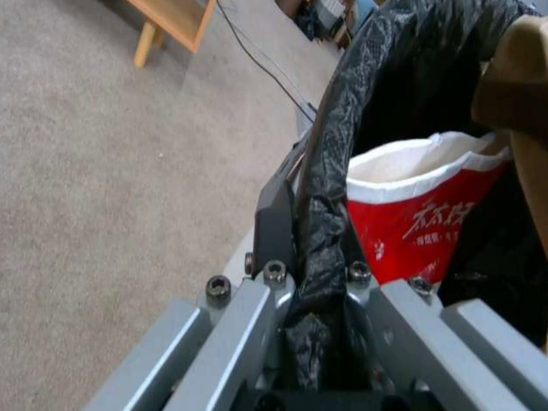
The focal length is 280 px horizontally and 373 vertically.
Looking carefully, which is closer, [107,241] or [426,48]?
[426,48]

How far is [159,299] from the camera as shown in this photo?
1.941ft

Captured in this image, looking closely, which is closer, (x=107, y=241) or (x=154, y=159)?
(x=107, y=241)

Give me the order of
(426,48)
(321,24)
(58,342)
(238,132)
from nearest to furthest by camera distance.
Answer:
(426,48)
(58,342)
(238,132)
(321,24)

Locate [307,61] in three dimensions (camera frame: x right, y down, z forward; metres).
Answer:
(0.276, -0.888, 2.313)

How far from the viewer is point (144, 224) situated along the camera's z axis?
0.656m

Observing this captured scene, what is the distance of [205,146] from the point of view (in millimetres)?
944

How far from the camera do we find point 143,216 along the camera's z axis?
2.175ft

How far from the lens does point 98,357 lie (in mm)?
477

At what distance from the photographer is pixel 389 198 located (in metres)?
0.115

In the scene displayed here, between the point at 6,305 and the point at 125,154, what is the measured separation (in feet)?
1.178

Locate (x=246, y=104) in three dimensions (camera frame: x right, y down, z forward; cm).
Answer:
(-12.4, -34.3, 127.5)

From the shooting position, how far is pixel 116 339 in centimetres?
50.6

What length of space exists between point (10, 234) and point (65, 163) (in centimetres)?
16.4

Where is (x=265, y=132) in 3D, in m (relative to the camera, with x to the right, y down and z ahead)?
(-0.036, -0.243, 1.255)

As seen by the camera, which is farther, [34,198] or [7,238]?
[34,198]

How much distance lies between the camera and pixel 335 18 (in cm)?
299.8

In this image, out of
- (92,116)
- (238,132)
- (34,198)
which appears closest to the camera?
(34,198)

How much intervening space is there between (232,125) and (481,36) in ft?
3.423

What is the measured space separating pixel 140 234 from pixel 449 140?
0.644 m

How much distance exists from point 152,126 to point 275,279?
85.0 cm

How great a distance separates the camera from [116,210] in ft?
2.064

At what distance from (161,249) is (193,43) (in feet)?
1.673
